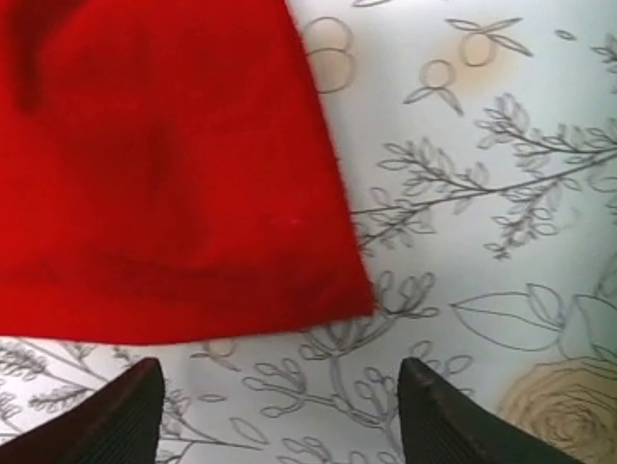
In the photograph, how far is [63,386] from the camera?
0.563 ft

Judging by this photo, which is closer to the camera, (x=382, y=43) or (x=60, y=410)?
(x=382, y=43)

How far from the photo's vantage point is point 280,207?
0.15 metres

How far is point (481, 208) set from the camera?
0.487 ft

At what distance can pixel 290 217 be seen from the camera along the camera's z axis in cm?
15.1

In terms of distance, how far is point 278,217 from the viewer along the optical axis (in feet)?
0.50

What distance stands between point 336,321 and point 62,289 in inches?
2.67

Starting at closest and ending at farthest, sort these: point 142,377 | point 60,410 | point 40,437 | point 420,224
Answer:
point 40,437
point 142,377
point 420,224
point 60,410

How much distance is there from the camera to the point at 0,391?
0.17m

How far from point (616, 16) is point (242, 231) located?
0.287ft

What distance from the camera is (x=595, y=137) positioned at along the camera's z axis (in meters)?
0.14

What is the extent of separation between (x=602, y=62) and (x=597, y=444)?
3.57 inches

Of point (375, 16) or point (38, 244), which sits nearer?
point (375, 16)

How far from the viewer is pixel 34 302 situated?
16.4 cm

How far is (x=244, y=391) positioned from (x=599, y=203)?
0.09 metres

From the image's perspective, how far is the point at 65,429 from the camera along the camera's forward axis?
0.322ft

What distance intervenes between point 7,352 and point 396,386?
0.10 meters

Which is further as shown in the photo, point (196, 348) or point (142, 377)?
point (196, 348)

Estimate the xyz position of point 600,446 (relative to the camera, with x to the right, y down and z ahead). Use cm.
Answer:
(7.2, 5.3, 16.3)

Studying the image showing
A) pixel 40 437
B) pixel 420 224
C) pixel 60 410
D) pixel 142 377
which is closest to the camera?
pixel 40 437

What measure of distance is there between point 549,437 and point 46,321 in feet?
0.42

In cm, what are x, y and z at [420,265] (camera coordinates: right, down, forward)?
(2.5, 0.8, 15.3)

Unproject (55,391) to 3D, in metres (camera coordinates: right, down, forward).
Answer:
(-0.067, 0.042, 0.173)
